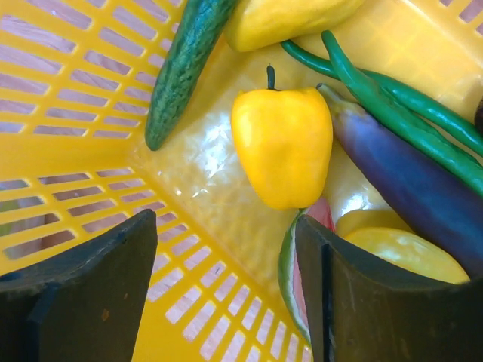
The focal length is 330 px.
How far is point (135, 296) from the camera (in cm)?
11.9
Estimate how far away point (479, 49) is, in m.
0.23
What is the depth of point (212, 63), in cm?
27.9
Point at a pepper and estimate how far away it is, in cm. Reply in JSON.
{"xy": [282, 143], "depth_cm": 20.9}
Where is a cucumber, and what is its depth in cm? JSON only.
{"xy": [182, 65], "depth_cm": 22.9}
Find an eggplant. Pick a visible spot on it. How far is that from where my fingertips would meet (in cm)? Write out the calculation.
Where the fingertips would meet: pixel (225, 218), depth ~ 14.9 cm
Eggplant: pixel (428, 188), depth ~ 21.3 cm
Forward = object depth - fingertip depth = 21.3 - 14.9 = 6.4 cm
Right of the fingertips ~ 13.2 cm
Down from the fingertips ~ -1.2 cm
Straight-line distance = sqrt(forward**2 + right**2 + down**2) = sqrt(6.4**2 + 13.2**2 + (-1.2)**2) = 14.7 cm
